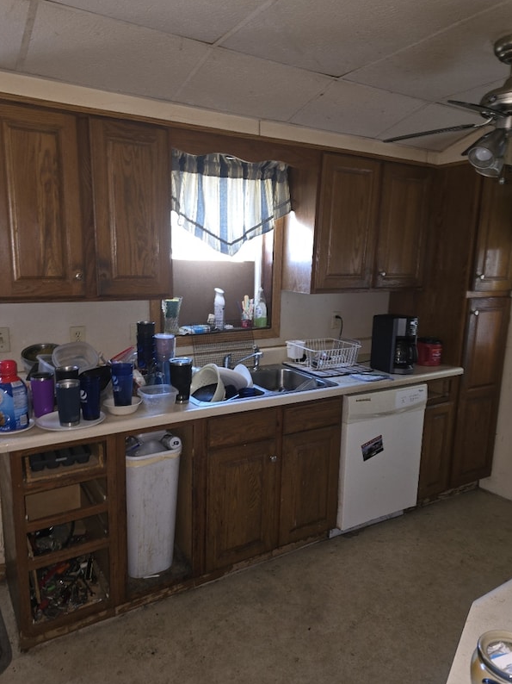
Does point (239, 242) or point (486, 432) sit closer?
point (239, 242)

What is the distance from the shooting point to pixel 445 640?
2045 mm

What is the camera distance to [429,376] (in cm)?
291

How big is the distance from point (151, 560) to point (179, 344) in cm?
110

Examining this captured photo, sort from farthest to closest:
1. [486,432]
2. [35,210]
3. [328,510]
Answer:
[486,432] > [328,510] > [35,210]

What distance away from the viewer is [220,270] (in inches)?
113

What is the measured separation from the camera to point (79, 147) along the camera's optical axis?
202 centimetres

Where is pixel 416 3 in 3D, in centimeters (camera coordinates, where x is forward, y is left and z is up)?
(153, -51, 107)

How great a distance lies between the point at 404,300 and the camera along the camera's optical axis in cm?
339

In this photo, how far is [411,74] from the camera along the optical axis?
2.07m

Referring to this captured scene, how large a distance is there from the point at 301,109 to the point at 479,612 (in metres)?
2.25

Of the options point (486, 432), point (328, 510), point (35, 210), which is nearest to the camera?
point (35, 210)

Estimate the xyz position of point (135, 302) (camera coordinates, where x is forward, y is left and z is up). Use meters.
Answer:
(2.50, 0.63, 0.20)

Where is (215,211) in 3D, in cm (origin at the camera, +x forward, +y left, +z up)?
(267, 22, 72)

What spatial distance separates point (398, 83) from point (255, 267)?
1.27m

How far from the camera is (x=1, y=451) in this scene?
168cm

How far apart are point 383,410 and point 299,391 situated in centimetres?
55

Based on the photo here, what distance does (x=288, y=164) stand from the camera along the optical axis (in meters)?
2.65

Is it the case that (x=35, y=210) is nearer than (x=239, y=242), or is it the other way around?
(x=35, y=210)

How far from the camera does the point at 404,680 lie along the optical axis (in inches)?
72.4

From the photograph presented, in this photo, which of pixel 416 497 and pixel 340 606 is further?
pixel 416 497

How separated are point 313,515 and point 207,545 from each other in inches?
24.8

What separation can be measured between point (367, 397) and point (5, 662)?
1982mm
